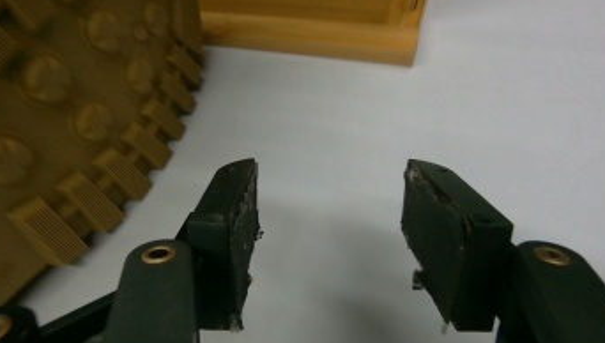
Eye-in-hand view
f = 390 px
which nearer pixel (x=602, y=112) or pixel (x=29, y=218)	pixel (x=29, y=218)
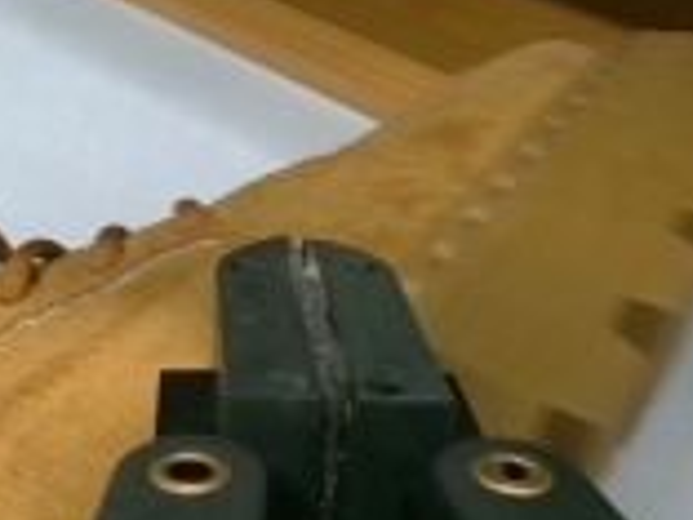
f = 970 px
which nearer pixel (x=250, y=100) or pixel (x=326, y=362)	pixel (x=326, y=362)
